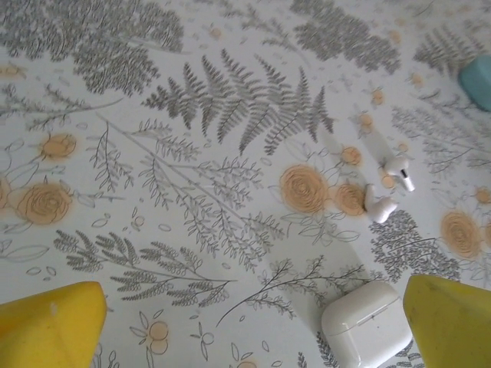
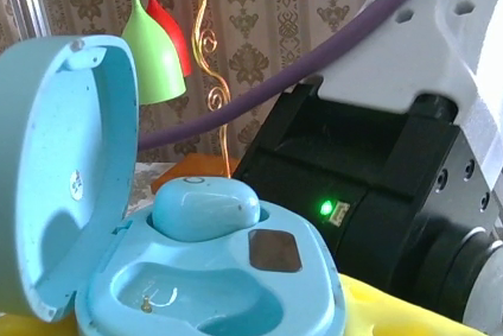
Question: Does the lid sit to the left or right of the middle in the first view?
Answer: right

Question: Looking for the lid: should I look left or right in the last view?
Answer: left

